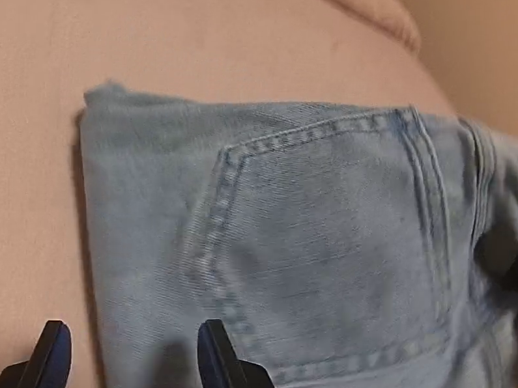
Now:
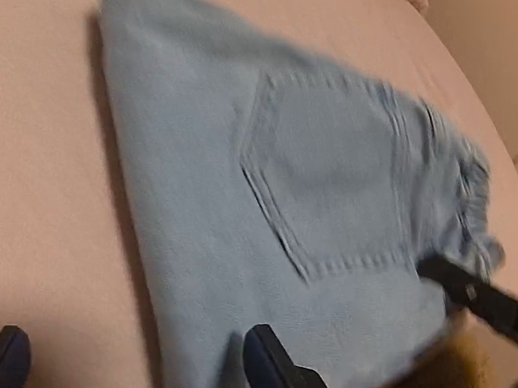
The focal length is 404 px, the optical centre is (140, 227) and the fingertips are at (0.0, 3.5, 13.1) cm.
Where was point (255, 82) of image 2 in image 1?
[211, 168]
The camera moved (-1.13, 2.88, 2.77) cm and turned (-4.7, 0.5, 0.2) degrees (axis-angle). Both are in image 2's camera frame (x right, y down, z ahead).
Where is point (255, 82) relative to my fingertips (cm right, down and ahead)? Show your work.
Same point in image 1: (211, 168)
Lens distortion: too large to triangulate
Depth ≈ 16.6 cm
Right of the camera ≈ 5.1 cm
Down from the camera ≈ -6.5 cm
Offset = (right, down, depth) − fingertips = (5.1, -6.5, 16.6) − (0.0, 3.5, 13.1) = (5.1, -10.0, 3.5) cm
Between the fingers? no
